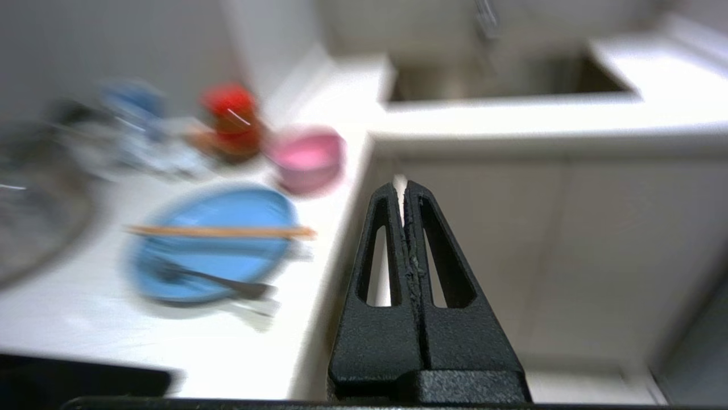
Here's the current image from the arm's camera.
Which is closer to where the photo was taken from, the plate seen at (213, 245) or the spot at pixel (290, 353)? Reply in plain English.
That would be the spot at pixel (290, 353).
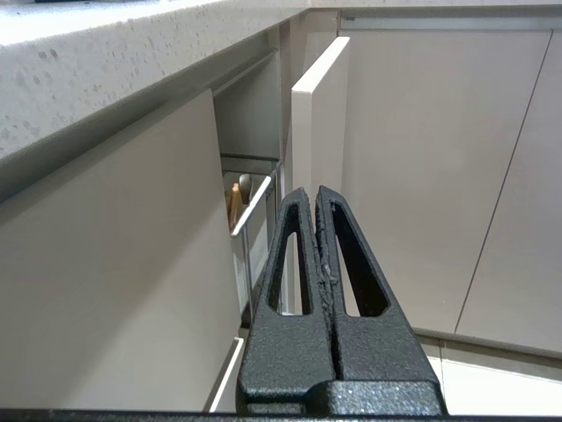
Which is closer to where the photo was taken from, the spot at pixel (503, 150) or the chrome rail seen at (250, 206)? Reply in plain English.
That would be the chrome rail seen at (250, 206).
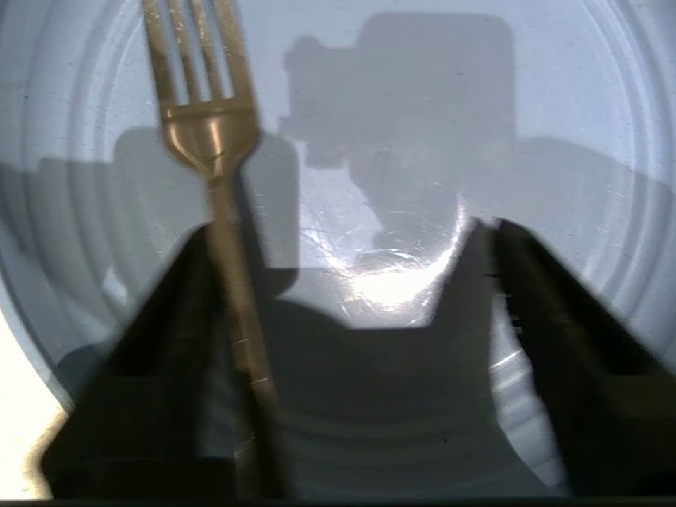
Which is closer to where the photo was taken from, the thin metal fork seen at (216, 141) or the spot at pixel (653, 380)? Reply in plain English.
That would be the spot at pixel (653, 380).
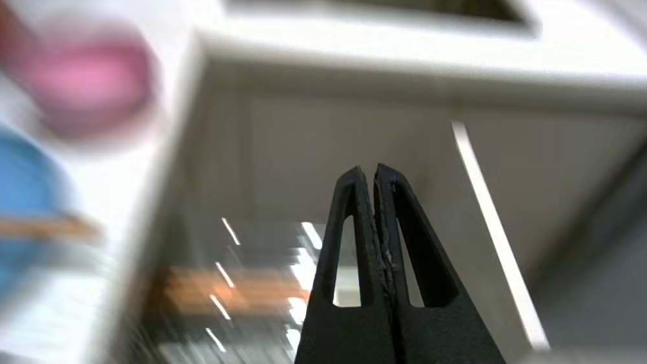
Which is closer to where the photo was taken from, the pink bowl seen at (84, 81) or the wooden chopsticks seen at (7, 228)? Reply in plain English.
That would be the wooden chopsticks.
